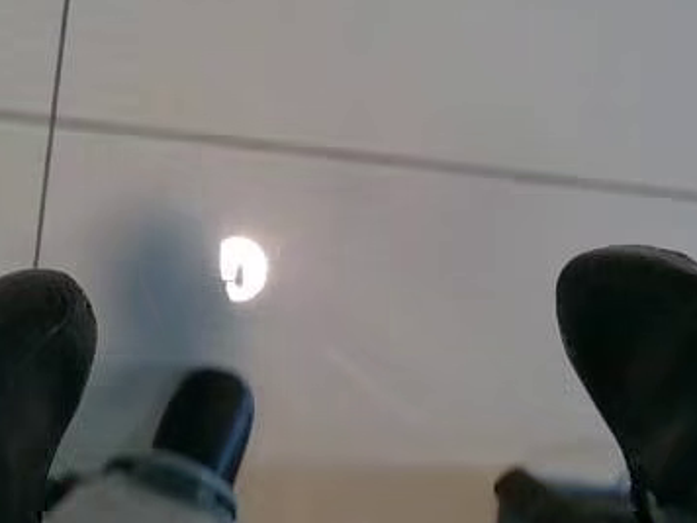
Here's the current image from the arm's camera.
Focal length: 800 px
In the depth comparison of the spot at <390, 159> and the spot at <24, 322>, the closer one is the spot at <24, 322>.
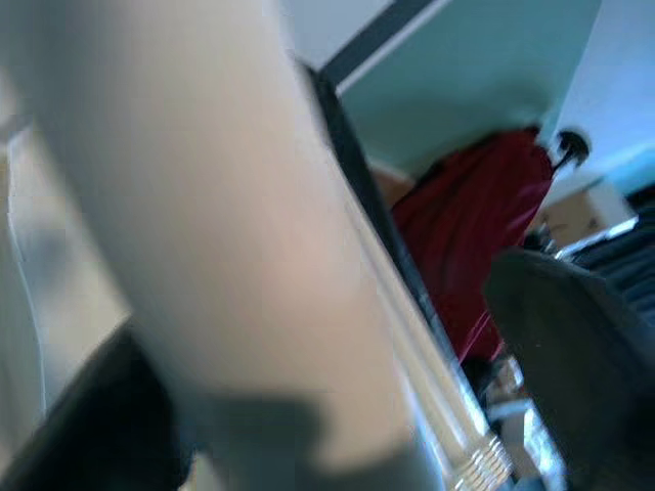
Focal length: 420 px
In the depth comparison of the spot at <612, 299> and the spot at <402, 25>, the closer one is the spot at <612, 299>.
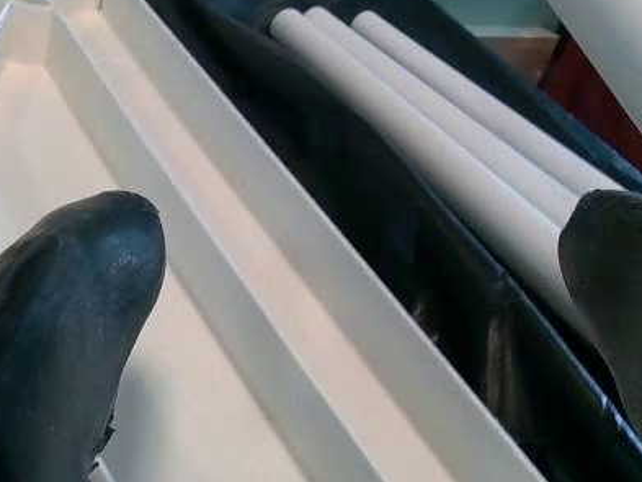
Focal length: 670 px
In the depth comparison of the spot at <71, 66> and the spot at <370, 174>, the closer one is the spot at <71, 66>.
